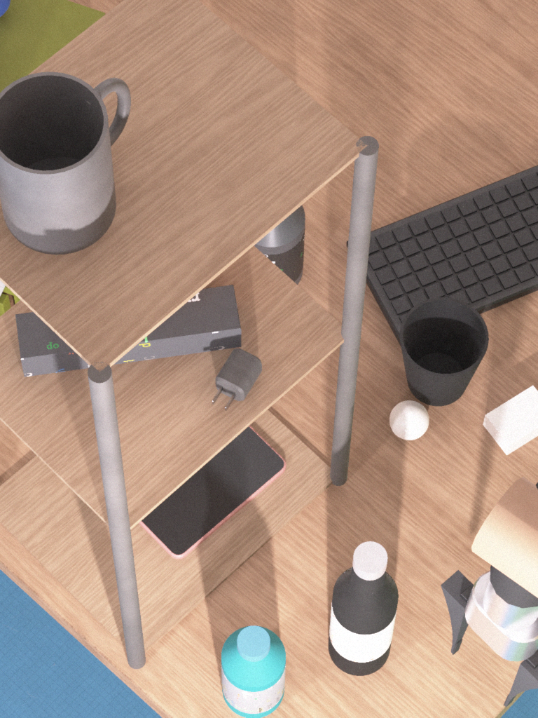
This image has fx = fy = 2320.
Pixel (75, 319) — depth? Give it in m. Digits only.
1.69

Measured from the camera, is the plug at (237, 376) farther than the ball at (409, 420)? Write 1 for yes and 0 for no.
0

Find the depth of the block at (514, 421). Give it in m. Digits only.
2.32

From the camera's viewpoint, is pixel (110, 284) closer in than pixel (481, 570)? Write 1 for yes and 0 for no.
1

Distance of the phone at (214, 493) from the lens? Give it in m. Digits only.
2.29

